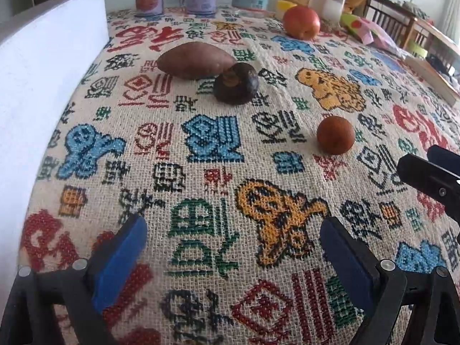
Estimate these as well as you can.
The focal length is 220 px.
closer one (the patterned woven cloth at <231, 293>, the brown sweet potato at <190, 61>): patterned woven cloth
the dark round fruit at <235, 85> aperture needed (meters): 0.04
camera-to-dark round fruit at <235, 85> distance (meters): 0.18
